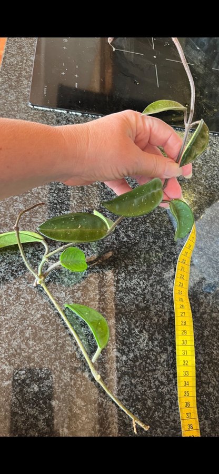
1. Find the true width of the green leaf at (75, 227). I need it in centimetres.
approx. 2.7 centimeters
2. Roughly how long would you say the green leaf at (75, 227) is in centimetres?
approx. 6.7 centimeters
3. Depth reading at the yellow measuring tape in centimetres?
approx. 40.3 centimeters
4. Looking at the yellow measuring tape, how wide is it in centimetres?
approx. 1.7 centimeters
5. camera to the pale vine stem at (67, 323) distance pls
I need it in centimetres.
approx. 38.5 centimeters
